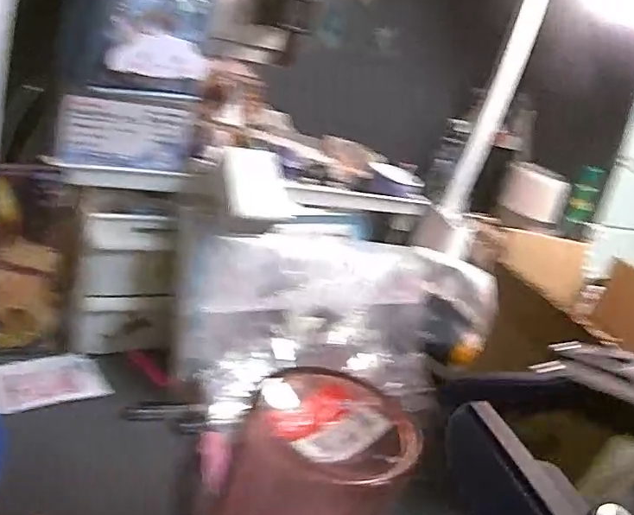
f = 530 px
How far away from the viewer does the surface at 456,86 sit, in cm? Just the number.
78.2
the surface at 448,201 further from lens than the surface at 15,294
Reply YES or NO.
YES
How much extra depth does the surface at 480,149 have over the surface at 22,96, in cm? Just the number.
27.6
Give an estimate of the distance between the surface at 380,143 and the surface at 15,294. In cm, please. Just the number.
54.3
